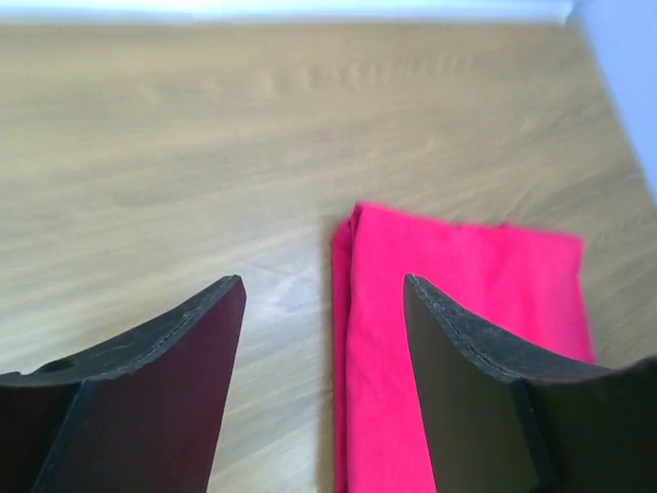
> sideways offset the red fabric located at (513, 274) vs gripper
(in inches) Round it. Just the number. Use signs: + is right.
7
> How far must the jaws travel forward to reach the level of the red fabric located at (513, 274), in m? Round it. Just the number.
0.15
